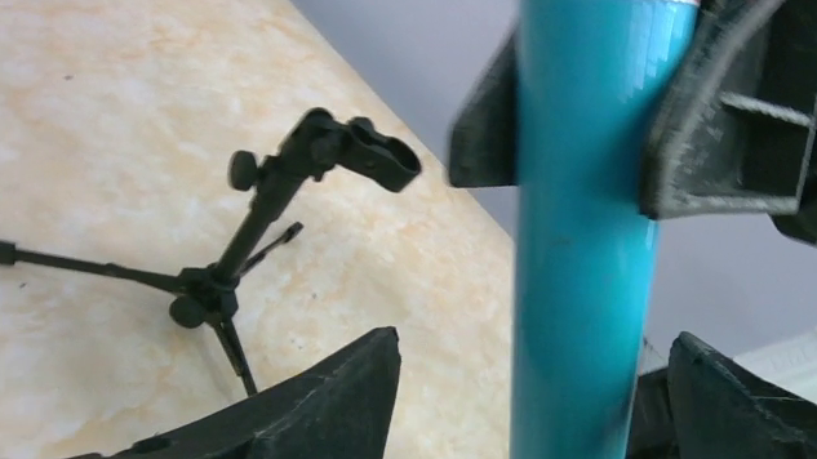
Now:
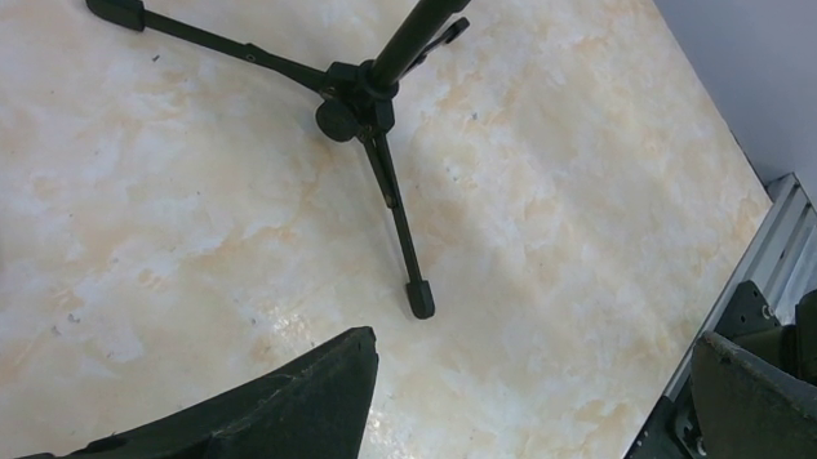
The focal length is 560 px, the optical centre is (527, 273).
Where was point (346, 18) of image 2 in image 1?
[195, 235]
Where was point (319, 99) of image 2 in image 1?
[172, 297]
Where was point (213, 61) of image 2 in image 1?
[76, 281]
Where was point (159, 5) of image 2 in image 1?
[29, 245]
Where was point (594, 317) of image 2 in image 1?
[441, 446]
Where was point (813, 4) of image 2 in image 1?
hidden
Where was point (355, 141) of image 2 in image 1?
[205, 326]
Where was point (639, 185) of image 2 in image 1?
[470, 331]
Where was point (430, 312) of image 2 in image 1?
out of view
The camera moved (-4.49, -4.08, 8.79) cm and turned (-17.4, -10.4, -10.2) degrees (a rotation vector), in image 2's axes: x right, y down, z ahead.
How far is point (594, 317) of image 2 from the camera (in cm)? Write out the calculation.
Match in image 1: (441, 446)
Lens distortion: small
With the camera's turn undone = (441, 446) rotated by (17.4, 10.4, 10.2) degrees = (532, 262)
Parallax in x = 532 - 594 = -62 px
Pixels from centre = 532 - 527 = 5 px
Depth = (focal length * move right - pixels from centre * move ahead) / parallax = (560 * (-4.49) - 5 * 8.79) / (-62) = (-2514.4 - 43.95) / (-62) = -2558.35 / (-62) = 41.3 cm
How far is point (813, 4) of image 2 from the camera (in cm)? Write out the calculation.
Match in image 1: hidden, so can't triangulate
Depth by eye: about 56.7 cm
